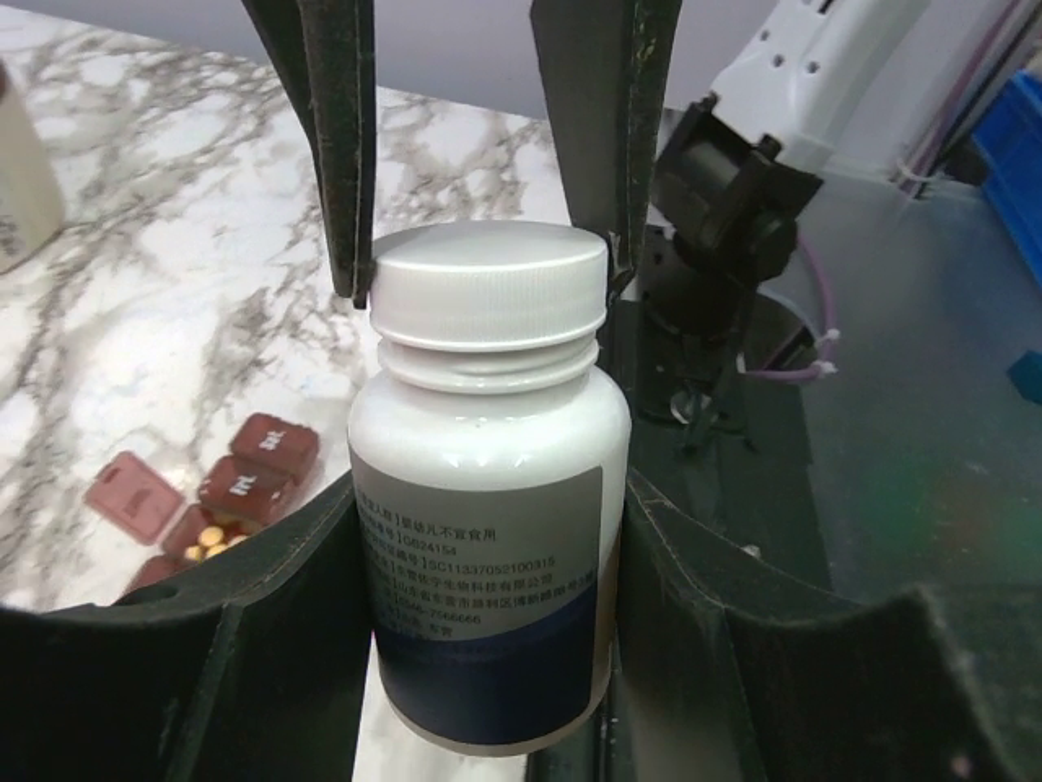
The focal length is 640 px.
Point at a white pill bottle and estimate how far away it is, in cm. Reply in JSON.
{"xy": [490, 430], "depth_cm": 9.7}
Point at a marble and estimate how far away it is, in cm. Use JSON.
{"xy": [179, 313], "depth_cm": 39.7}
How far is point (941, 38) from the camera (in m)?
0.565
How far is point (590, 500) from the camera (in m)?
0.104
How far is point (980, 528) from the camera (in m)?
0.391
